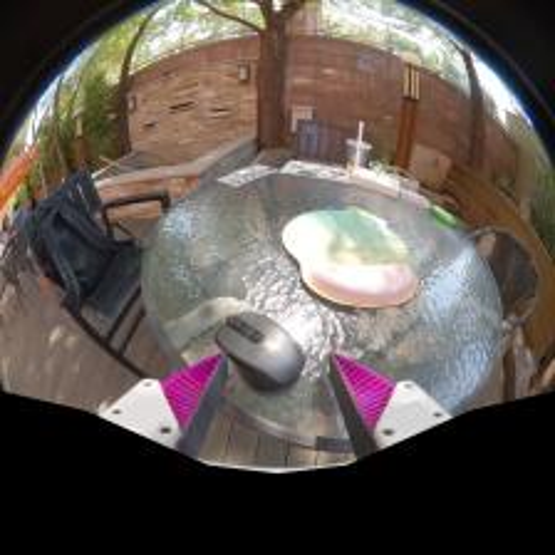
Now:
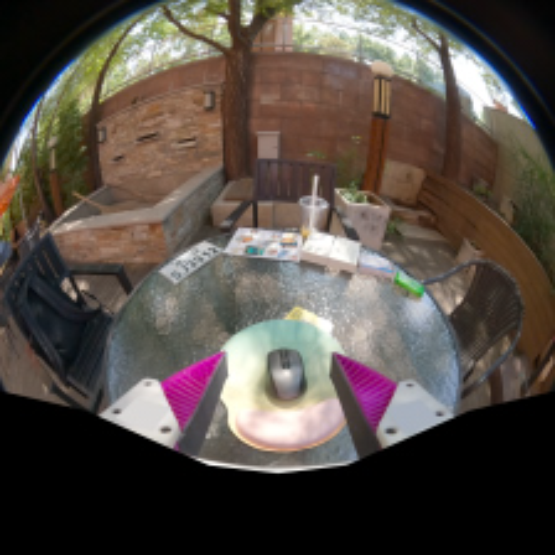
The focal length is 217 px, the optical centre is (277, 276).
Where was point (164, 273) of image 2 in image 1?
[221, 181]
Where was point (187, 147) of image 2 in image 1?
[220, 116]
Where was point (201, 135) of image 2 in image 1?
[236, 105]
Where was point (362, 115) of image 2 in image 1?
[393, 99]
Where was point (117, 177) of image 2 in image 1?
[147, 143]
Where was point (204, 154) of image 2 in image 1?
[238, 124]
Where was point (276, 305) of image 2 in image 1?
[334, 204]
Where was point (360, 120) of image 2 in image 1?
[391, 104]
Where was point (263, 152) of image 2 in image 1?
[297, 125]
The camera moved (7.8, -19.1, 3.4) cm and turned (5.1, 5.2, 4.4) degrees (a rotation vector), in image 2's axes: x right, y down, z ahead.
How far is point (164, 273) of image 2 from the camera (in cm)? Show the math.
Match in image 1: (221, 181)
Lens distortion: too large to triangulate
Estimated depth ~ 51.3 cm
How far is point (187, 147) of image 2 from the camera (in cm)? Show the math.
Match in image 1: (220, 116)
Lens distortion: too large to triangulate
Estimated depth ~ 266.5 cm
